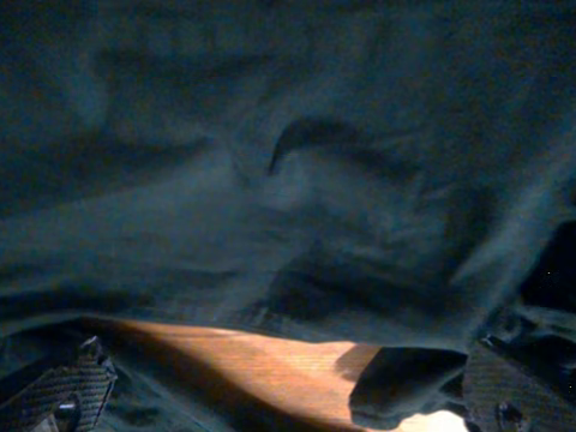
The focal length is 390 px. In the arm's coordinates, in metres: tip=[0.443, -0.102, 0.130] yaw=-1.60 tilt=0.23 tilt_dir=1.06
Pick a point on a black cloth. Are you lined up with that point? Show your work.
Black cloth: pixel (281, 168)
Going straight down, the gripper lands at: (338, 200)
Gap right in the image ≈ -0.034 m
Gap up in the image ≈ 0.017 m
Image right, in the arm's axes = (cos(yaw), sin(yaw)) = (cos(-1.60), sin(-1.60)) = (-0.029, -1.000)
Image up, in the arm's axes = (-sin(yaw), cos(yaw)) = (1.000, -0.029)
Move = gap right × image right + gap up × image up = -0.034 × (-0.029, -1.000) + 0.017 × (1.000, -0.029) = (0.018, 0.034) m
Goal = tip + move = (0.443, -0.102) + (0.018, 0.034) = (0.461, -0.068) m
Length of the move = √(0.018² + 0.034²) = 0.038 m
Lined up (within 0.02 m)? 0.038 ≥ 0.02, so no
